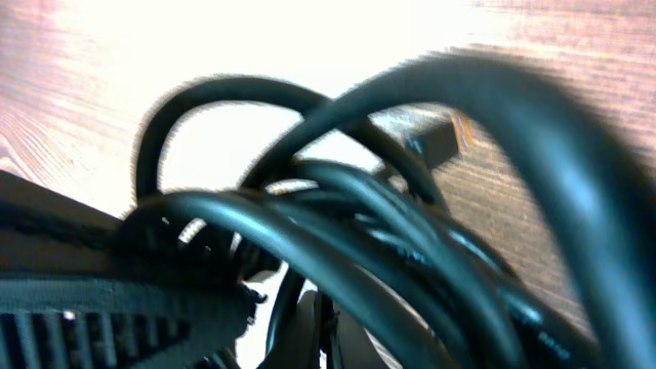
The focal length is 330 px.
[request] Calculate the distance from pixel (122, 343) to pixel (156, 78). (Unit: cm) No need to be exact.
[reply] It's about 26 cm.
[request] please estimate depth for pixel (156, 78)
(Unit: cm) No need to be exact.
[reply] Maybe 28 cm.
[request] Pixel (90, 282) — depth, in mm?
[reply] Depth: 69 mm.
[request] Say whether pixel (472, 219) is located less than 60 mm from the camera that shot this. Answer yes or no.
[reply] No.
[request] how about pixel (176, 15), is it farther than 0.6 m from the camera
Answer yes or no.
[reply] No.
